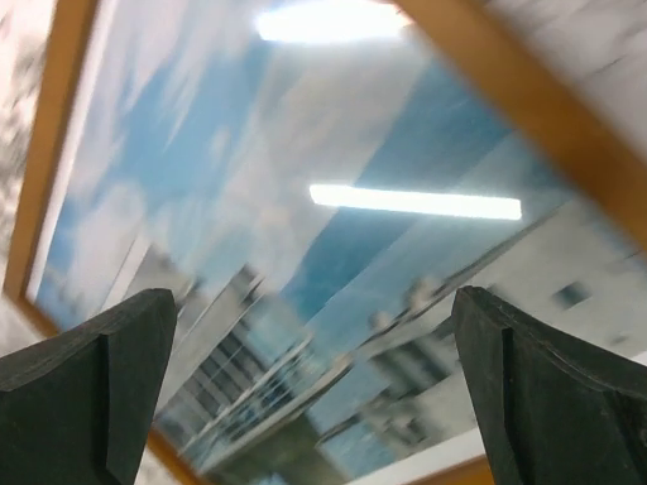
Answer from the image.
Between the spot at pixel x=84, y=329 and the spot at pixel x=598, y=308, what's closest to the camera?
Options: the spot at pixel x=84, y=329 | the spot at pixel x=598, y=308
the spot at pixel x=84, y=329
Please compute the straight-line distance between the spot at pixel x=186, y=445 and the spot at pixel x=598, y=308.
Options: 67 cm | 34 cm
34 cm
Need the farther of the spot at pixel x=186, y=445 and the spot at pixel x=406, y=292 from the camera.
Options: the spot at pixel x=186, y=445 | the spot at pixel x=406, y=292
the spot at pixel x=186, y=445
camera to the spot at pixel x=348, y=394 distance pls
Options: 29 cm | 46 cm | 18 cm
29 cm
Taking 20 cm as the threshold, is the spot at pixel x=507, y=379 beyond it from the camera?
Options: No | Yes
No
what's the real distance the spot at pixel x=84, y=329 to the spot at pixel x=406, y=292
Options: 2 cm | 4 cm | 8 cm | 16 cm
16 cm
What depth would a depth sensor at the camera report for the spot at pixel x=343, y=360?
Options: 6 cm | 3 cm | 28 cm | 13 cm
28 cm
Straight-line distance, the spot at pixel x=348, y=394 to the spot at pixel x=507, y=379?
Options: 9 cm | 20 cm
20 cm
